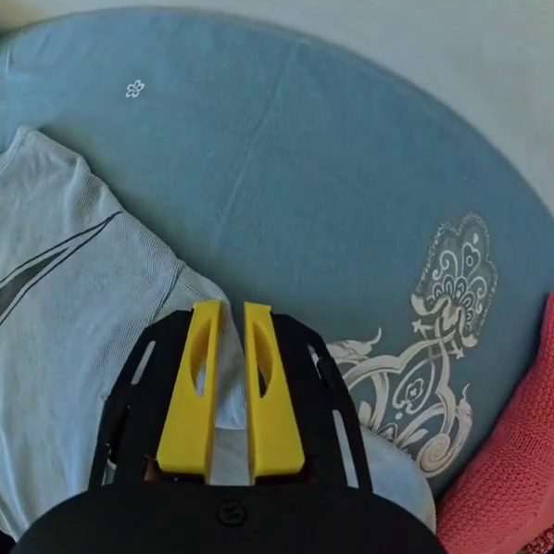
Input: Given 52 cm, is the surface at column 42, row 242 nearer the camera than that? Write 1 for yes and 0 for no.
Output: 1
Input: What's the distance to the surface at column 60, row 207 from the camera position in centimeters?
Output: 22.4
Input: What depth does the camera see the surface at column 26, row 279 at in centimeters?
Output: 21.7
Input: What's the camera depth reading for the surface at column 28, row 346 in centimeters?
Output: 21.5
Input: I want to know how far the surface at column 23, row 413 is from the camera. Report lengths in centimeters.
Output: 21.1
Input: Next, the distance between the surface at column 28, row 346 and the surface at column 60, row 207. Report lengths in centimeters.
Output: 17.5
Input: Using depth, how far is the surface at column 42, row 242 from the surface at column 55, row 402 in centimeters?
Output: 19.8
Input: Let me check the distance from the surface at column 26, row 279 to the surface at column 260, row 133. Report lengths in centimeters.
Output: 31.2
